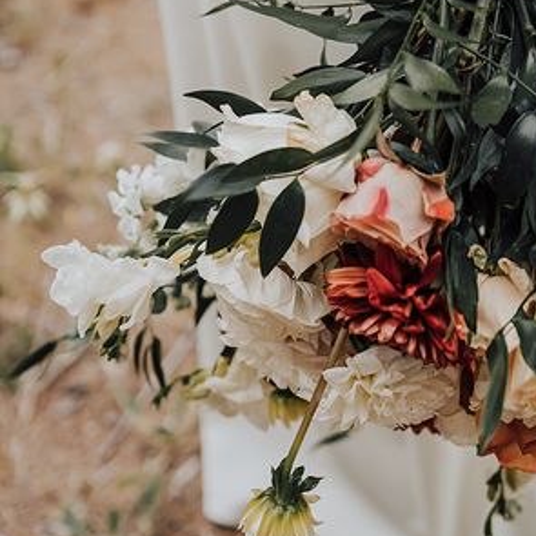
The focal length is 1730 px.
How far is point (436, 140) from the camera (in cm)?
79.1
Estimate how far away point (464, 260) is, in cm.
74.8
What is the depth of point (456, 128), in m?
0.772
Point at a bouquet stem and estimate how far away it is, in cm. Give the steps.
Pixel: (313, 404)
Endpoints: (286, 473), (344, 329)
Size in pixels = sqrt((344 - 286)**2 + (473 - 329)**2) = 155 px
Real size ~ 7.0 cm
Depth = focal length * real size / size in pixels = 1730 * 7.0 / 155 = 78.1 cm
